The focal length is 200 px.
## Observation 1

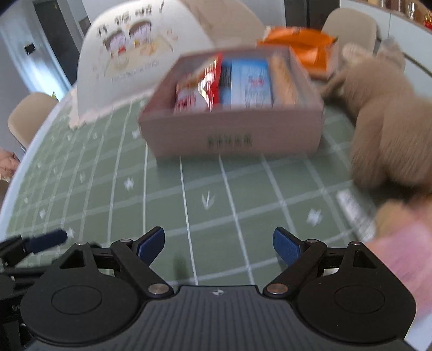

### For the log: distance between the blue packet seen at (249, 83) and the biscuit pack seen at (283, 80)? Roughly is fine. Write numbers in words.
Five centimetres.

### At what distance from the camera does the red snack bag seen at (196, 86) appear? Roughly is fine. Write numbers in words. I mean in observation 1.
Twenty-three centimetres.

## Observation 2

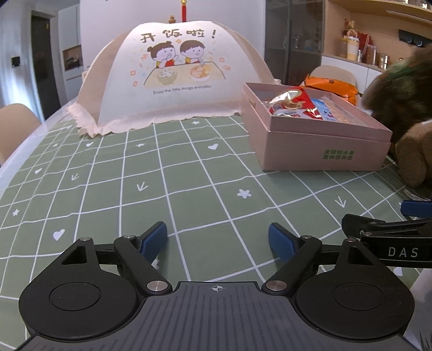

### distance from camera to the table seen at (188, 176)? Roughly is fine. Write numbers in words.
Twenty-two centimetres.

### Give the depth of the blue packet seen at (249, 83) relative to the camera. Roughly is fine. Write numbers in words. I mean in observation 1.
Twenty-three centimetres.

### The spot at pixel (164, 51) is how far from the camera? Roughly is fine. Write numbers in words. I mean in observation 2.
Thirty-five centimetres.

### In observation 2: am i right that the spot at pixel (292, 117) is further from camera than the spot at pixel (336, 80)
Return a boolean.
False

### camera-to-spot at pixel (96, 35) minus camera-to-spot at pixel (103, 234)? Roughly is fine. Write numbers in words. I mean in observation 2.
One hundred five centimetres.

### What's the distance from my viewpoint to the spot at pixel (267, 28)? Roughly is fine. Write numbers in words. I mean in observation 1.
Fifty-three centimetres.

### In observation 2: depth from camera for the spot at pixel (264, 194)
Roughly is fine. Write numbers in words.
Twenty centimetres.

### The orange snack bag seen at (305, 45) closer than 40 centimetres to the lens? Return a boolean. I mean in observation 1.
True

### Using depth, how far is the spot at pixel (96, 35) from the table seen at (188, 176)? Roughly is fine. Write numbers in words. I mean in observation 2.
One hundred ninety centimetres.

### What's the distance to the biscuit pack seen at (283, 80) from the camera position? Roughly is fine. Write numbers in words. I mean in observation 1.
Twenty-four centimetres.

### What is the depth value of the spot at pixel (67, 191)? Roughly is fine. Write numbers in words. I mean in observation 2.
Twenty centimetres.

